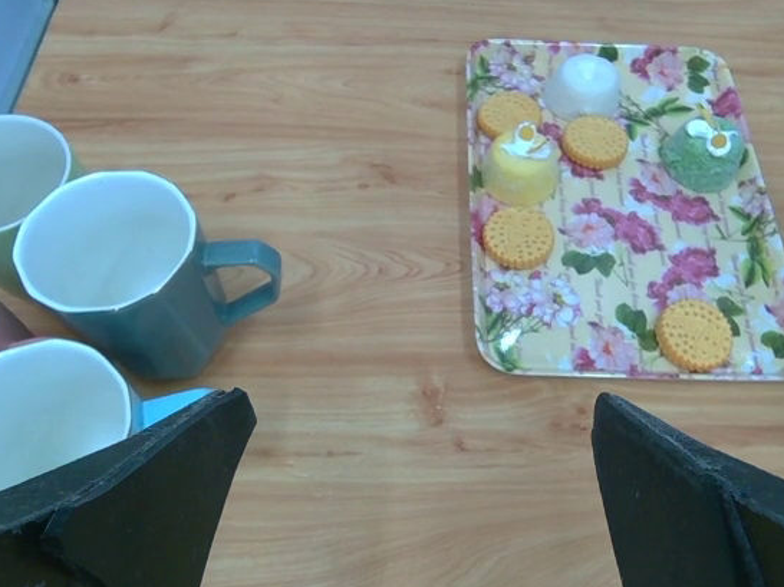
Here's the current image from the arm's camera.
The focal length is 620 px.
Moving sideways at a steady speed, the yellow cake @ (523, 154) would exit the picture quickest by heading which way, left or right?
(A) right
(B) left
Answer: (A)
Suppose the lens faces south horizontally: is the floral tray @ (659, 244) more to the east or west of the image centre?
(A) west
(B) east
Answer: (A)
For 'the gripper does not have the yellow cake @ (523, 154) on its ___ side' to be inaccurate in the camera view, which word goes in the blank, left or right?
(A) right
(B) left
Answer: (A)
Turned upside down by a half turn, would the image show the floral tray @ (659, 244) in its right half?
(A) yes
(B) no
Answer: (B)
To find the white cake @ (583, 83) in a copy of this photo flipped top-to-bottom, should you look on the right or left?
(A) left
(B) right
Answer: (B)
